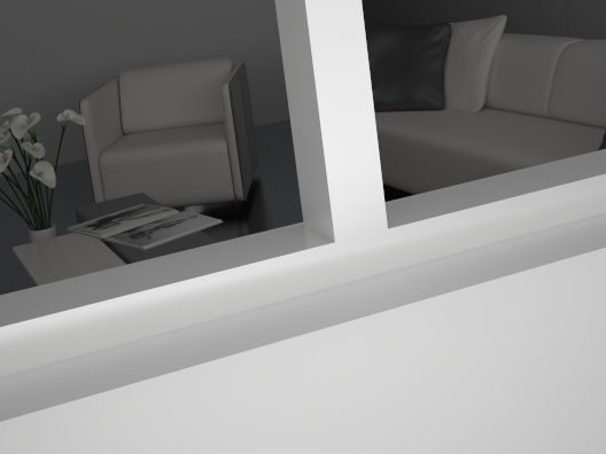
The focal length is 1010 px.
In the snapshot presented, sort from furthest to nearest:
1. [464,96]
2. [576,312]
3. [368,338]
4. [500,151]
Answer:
1. [464,96]
2. [500,151]
3. [576,312]
4. [368,338]

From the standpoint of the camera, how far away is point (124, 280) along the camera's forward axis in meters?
1.33

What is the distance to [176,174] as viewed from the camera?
5059 mm

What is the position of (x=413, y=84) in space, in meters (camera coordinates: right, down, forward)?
(0.56, -0.72, 5.09)

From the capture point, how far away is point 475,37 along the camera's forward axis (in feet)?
16.4

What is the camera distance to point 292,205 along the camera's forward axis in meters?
5.12

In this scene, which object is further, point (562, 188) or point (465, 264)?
point (562, 188)

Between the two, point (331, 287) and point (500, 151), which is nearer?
point (331, 287)

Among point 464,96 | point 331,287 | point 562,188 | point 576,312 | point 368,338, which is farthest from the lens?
point 464,96

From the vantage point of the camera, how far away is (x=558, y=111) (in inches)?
177

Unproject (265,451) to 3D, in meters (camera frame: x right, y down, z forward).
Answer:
(-0.06, 0.37, 1.76)

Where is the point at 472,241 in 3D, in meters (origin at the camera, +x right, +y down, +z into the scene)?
(0.24, 0.02, 1.45)

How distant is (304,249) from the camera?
4.44ft

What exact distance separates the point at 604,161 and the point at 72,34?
562 cm

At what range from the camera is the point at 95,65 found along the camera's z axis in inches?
268

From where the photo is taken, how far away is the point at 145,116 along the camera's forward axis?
18.2 feet

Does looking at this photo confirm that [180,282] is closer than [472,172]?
Yes

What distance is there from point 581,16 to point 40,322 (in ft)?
21.3

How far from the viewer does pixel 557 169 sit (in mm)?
1579

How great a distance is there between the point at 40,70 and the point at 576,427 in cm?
538

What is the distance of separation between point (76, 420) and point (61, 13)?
17.9 feet

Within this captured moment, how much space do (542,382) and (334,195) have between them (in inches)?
31.7

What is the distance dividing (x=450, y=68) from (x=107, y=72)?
8.96 feet
